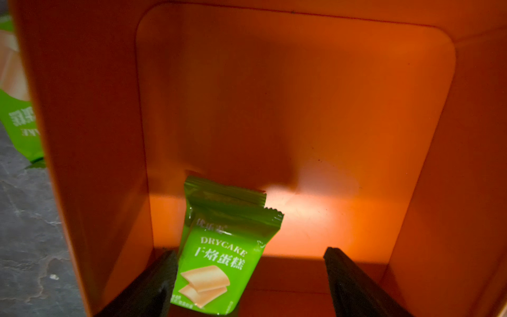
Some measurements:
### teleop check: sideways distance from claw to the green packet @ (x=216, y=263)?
left 0.021 meters

